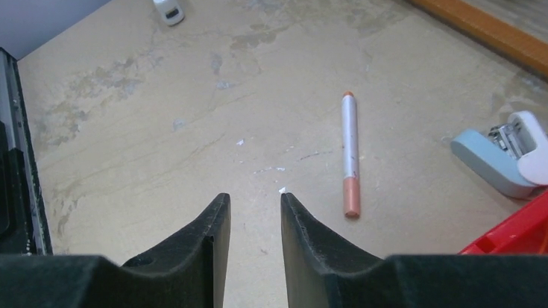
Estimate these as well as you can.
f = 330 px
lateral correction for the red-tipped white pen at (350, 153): Right
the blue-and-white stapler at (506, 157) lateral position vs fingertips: 18.1 centimeters to the right
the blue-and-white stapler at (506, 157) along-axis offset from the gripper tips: 6.7 centimeters
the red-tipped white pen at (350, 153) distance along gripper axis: 10.3 centimeters
